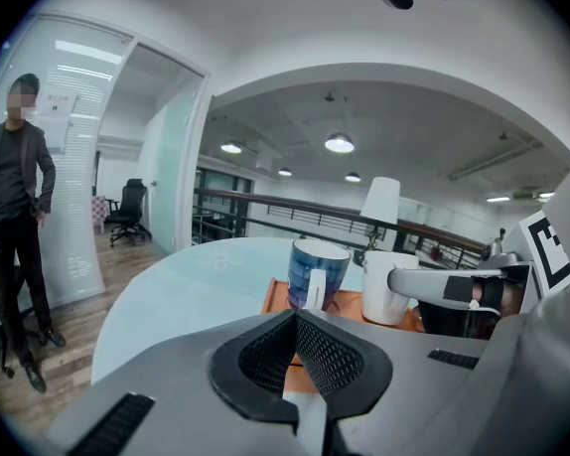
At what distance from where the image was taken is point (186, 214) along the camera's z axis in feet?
4.988

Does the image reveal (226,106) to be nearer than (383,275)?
No

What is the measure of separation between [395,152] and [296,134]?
305.5 cm

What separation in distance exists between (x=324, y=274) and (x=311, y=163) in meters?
6.087

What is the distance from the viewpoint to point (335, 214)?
965 mm

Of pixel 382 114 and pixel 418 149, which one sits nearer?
pixel 382 114

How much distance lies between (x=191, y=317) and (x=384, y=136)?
15.485 ft

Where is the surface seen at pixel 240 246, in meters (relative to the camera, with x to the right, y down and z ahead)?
(-0.178, 0.075, 0.589)

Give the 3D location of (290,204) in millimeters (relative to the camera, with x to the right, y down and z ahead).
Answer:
(40, -178, 1113)

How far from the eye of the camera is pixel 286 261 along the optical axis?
519mm

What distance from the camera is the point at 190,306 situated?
23.1 centimetres

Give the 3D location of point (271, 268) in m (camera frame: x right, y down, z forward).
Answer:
(-0.041, 0.124, 0.447)

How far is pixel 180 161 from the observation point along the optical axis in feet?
4.460

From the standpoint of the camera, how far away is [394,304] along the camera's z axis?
146 mm

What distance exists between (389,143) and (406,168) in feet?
4.770

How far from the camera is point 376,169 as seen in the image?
4574 millimetres

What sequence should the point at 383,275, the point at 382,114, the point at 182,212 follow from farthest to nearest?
the point at 382,114 → the point at 182,212 → the point at 383,275

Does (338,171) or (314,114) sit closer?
(314,114)

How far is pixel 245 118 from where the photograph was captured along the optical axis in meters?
3.570

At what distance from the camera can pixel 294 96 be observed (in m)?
2.574

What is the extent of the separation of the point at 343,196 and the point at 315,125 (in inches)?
113.88

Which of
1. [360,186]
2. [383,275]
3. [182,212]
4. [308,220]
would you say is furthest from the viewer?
[308,220]

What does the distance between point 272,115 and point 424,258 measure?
21.696 feet
